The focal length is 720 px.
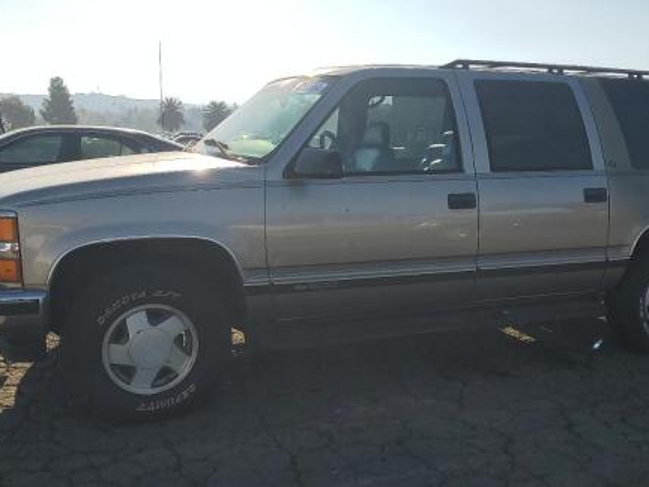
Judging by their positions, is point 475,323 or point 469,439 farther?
point 475,323

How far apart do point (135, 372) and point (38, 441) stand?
57 centimetres

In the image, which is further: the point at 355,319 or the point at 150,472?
the point at 355,319

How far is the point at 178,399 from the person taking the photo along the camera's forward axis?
13.0ft

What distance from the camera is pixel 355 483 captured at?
3261 mm

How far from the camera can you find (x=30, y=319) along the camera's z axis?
3.67 m

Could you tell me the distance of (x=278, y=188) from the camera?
3.95m

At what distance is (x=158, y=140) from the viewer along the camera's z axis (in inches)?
355

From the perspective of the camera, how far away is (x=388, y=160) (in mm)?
4244

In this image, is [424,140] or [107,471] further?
[424,140]

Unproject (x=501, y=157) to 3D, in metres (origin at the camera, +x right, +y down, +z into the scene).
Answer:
(1.11, -0.54, 4.45)

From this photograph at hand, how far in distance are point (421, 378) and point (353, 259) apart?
1.07 metres

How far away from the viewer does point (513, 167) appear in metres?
4.47

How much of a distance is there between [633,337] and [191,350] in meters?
3.16

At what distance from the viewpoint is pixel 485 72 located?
4.65 metres

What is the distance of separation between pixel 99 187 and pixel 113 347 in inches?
33.5

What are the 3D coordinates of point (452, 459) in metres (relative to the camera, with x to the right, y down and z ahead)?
(0.64, 1.07, 3.49)

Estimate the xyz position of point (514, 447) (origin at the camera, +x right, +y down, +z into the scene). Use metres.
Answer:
(0.98, 1.05, 3.62)

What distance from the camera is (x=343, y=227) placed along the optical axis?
406 centimetres

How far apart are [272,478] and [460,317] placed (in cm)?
175

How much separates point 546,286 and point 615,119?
1.28m
